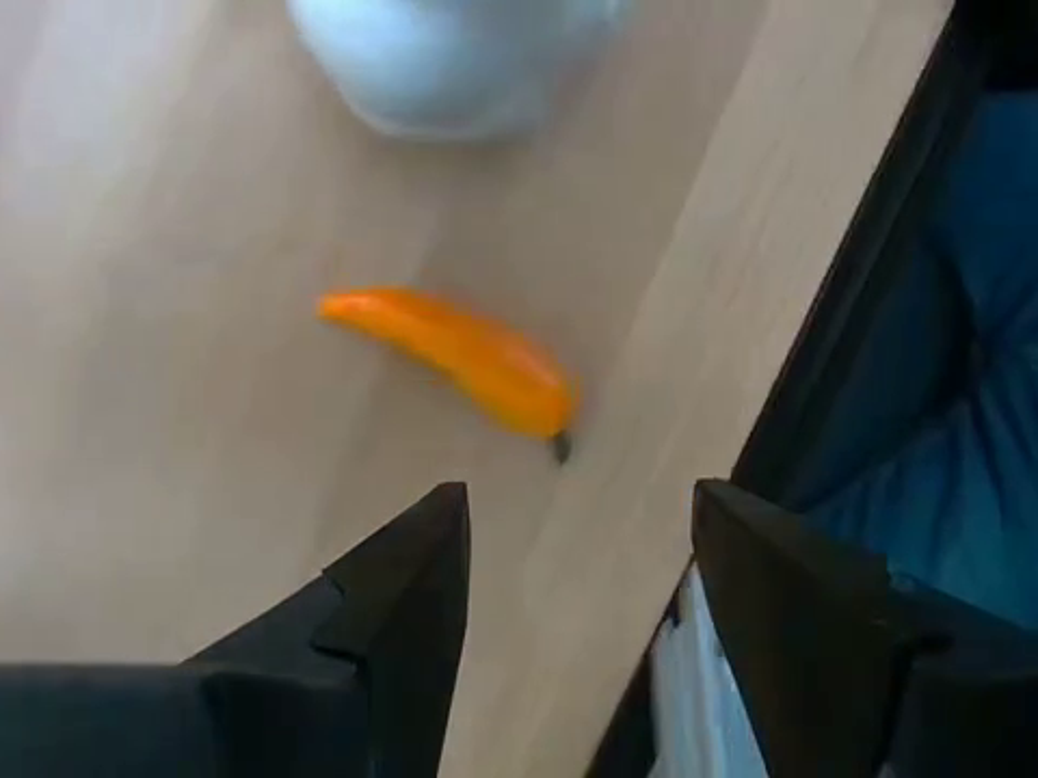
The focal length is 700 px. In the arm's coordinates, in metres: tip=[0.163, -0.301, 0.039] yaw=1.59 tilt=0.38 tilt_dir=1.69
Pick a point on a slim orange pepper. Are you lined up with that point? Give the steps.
Slim orange pepper: at (494, 364)
Spot straight below the gripper: (482, 427)
Offset right in the image ≈ -0.001 m
Offset up in the image ≈ 0.016 m
Image right, in the arm's axes = (cos(yaw), sin(yaw)) = (cos(1.59), sin(1.59)) = (-0.019, 1.000)
Image up, in the arm's axes = (-sin(yaw), cos(yaw)) = (-1.000, -0.019)
Move = offset right × image right + offset up × image up = -0.001 × (-0.019, 1.000) + 0.016 × (-1.000, -0.019) = (-0.016, -0.001) m
Target = tip + move = (0.163, -0.301) + (-0.016, -0.001) = (0.147, -0.302) m
Distance to move = √((-0.016)² + (-0.001)²) = 0.016 m
Lined up (within 0.02 m)? 0.016 < 0.02, so yes
